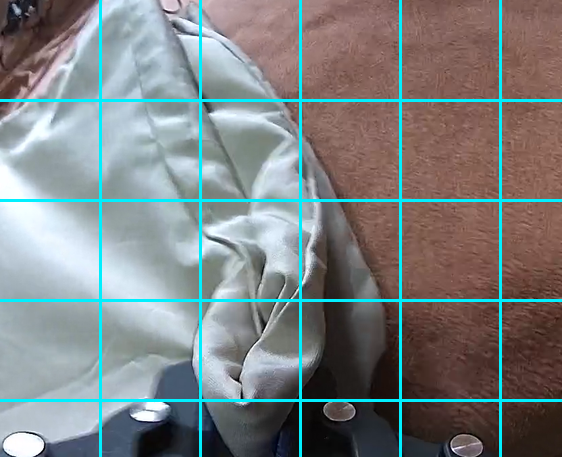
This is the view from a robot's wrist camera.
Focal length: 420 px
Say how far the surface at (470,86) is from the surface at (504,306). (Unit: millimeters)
Best guess: 84 mm.
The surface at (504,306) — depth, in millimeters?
Close to 106 mm.
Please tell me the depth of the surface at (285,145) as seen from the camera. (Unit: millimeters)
It's 142 mm away.
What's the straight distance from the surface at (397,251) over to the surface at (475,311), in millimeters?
Around 33 mm, point to point.
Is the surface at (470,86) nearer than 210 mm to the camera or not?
yes
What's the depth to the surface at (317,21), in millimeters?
Estimated at 207 mm.
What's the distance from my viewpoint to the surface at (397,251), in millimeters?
Its depth is about 131 mm.
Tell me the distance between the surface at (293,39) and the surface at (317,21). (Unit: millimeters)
17 mm or so.
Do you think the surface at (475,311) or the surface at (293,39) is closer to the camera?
the surface at (475,311)
